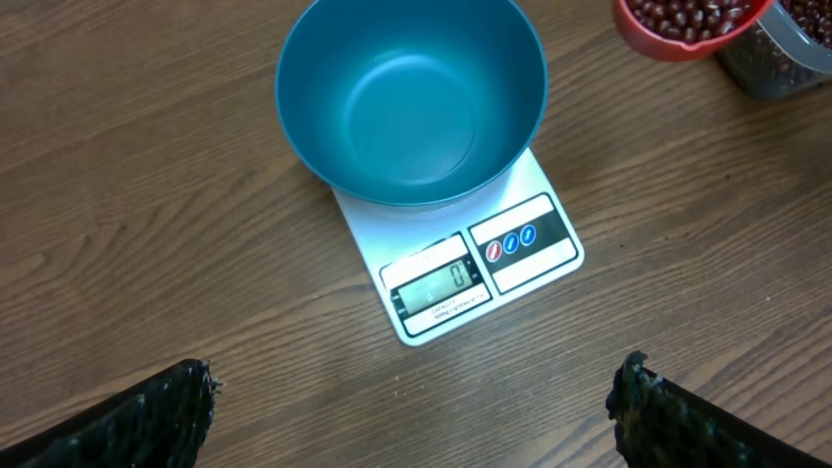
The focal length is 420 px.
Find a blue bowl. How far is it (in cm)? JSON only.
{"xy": [411, 85], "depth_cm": 32.5}
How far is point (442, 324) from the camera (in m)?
0.31
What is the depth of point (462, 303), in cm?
30.9
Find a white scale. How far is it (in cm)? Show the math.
Pixel: (463, 254)
Edge pixels: (370, 272), (553, 188)
Size in the image = √((553 - 370)² + (272 - 188)²) = 201 px
Actual size ≈ 15.2 cm
Distance = focal length × actual size / size in the image = 420 × 15.2 / 201 = 31.8 cm
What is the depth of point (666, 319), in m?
0.32
